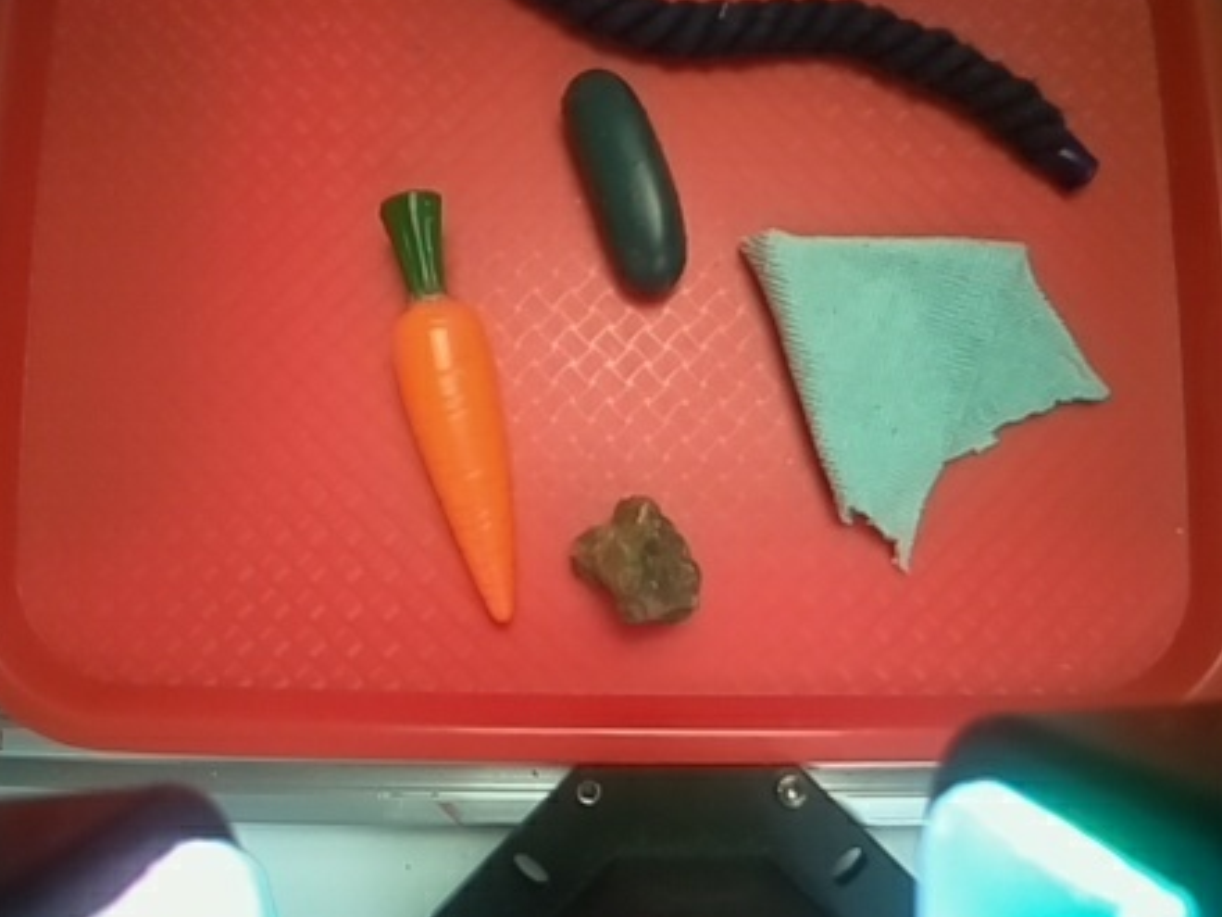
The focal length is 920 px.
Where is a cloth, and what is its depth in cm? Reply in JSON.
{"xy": [923, 373], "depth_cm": 27.5}
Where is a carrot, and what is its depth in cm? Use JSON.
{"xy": [456, 418], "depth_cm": 26.4}
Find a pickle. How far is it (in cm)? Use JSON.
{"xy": [626, 182], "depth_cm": 27.0}
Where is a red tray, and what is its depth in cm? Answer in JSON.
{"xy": [179, 629], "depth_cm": 27.7}
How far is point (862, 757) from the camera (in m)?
0.267
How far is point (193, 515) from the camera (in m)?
0.278
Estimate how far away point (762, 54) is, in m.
0.289
